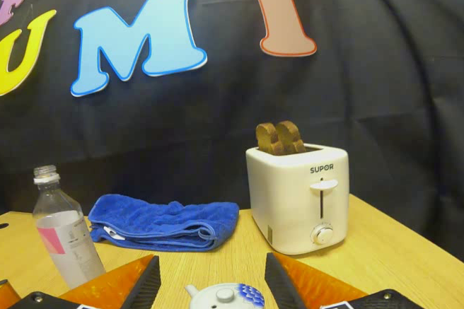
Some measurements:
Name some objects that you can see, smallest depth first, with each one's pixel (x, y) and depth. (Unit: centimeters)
- clear plastic bottle: [59, 220]; 18.4 cm
- white toaster: [299, 202]; 27.7 cm
- blue towel: [125, 221]; 46.0 cm

